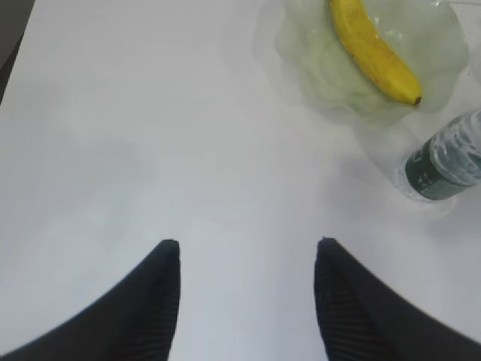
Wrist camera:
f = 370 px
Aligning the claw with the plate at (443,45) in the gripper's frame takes 23.2 cm to the right and 5.0 cm up.
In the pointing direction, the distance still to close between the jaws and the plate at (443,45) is 35.8 cm.
